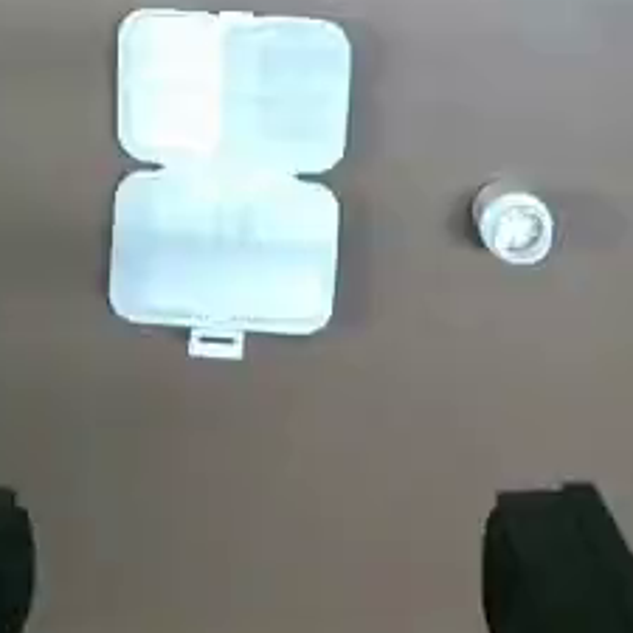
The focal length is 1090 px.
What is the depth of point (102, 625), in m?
0.591
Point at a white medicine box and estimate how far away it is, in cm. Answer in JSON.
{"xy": [229, 99], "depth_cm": 52.2}
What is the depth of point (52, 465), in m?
0.574
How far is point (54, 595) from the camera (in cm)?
58.7
